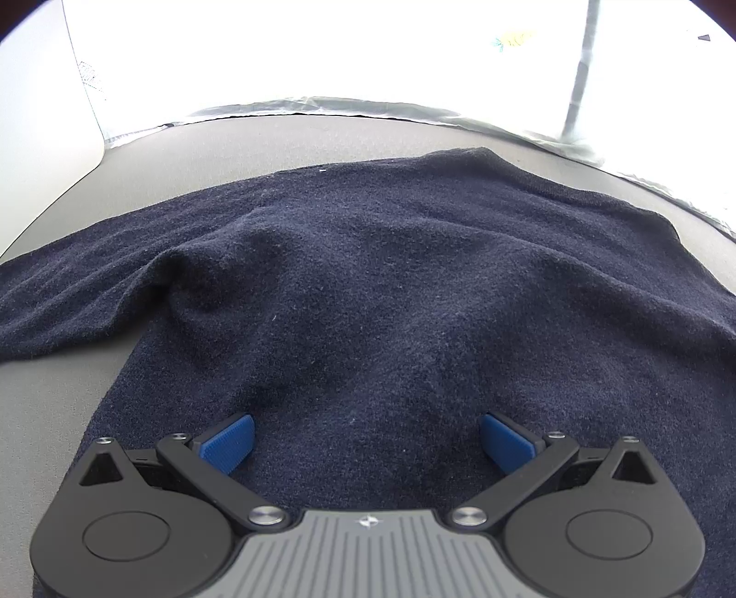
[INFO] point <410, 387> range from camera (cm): 13.7
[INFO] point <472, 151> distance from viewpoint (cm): 28.9
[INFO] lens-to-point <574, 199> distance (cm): 26.1
